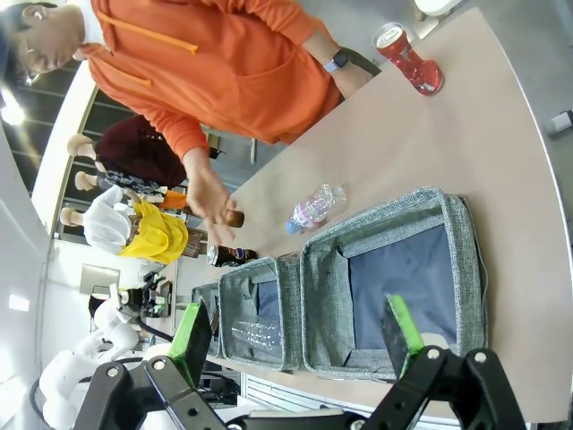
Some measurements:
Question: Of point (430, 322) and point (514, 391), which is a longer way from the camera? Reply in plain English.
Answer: Looking at point (430, 322) and point (514, 391), the one further back is point (430, 322).

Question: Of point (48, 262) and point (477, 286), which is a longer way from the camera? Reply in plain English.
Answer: Looking at point (48, 262) and point (477, 286), the one further back is point (48, 262).

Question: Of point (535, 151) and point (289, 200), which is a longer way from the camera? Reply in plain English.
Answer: Looking at point (535, 151) and point (289, 200), the one further back is point (289, 200).

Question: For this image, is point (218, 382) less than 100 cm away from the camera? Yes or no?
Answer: no

